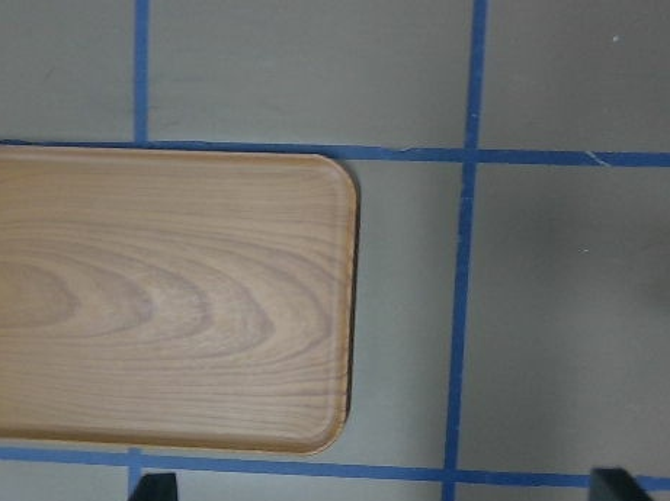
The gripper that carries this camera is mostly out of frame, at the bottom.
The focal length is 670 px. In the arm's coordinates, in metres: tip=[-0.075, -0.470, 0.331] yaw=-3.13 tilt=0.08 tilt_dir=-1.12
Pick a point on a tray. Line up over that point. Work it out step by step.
Tray: pixel (143, 295)
Spot straight below the gripper: (362, 303)
Offset right in the image ≈ -0.167 m
Offset up in the image ≈ 0.009 m
Image right, in the arm's axes = (cos(yaw), sin(yaw)) = (cos(-3.13), sin(-3.13)) = (-1.000, -0.012)
Image up, in the arm's axes = (-sin(yaw), cos(yaw)) = (0.012, -1.000)
Move = offset right · image right + offset up · image up = -0.167 · (-1.000, -0.012) + 0.009 · (0.012, -1.000) = (0.167, -0.007) m
Goal = tip + move = (-0.075, -0.470) + (0.167, -0.007) = (0.092, -0.477) m
Distance to move = √(0.167² + (-0.007)²) = 0.167 m
Lined up already (within 0.02 m)? 0.167 ≥ 0.02, so no
